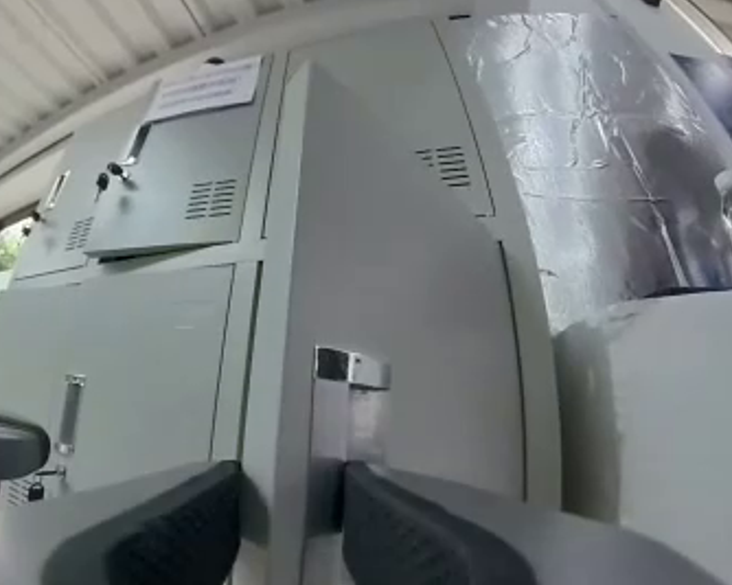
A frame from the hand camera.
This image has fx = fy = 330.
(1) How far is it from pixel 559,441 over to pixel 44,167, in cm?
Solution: Just about 294.3 centimeters.
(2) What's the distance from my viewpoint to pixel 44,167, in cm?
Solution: 159.1 centimeters or so.
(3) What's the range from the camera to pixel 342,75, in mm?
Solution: Close to 474 millimeters.
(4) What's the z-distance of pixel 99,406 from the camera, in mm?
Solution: Approximately 316 millimeters.
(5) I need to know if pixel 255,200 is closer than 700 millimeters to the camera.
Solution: yes
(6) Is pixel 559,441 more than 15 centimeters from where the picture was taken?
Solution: yes
